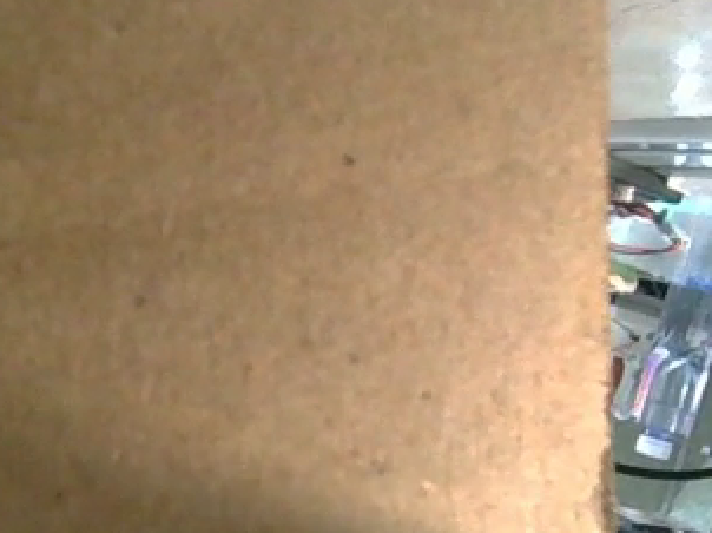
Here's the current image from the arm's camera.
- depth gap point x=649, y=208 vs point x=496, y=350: 456 millimetres
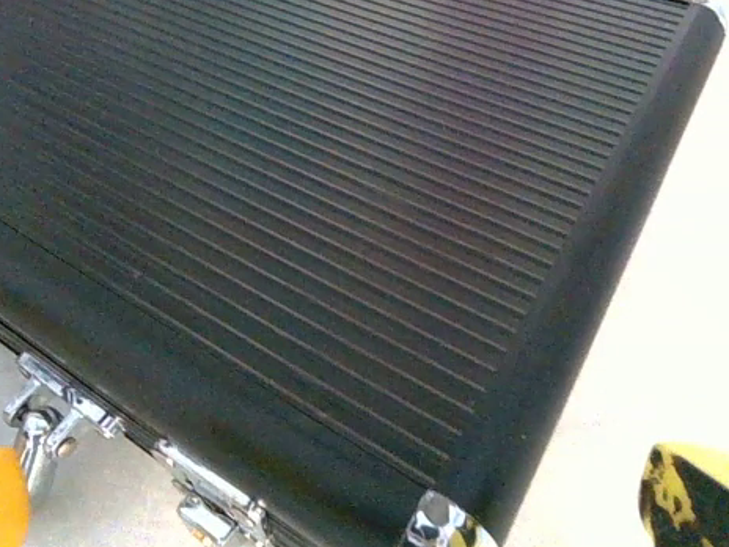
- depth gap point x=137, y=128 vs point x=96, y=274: 26 millimetres
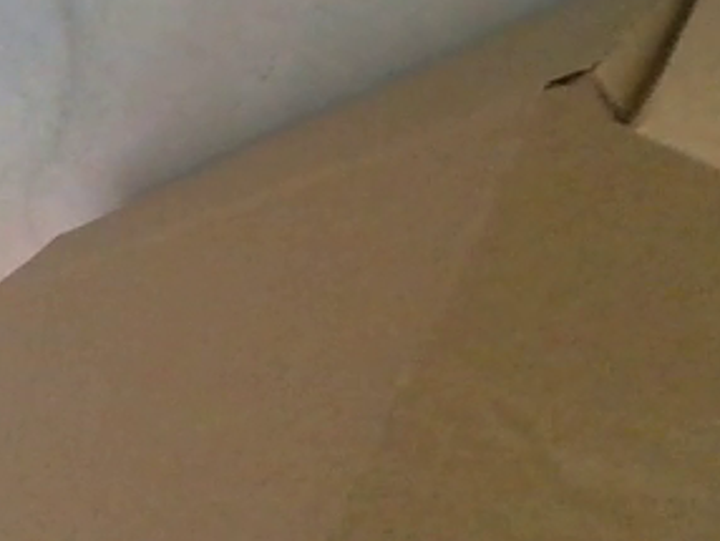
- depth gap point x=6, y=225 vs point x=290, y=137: 182 millimetres
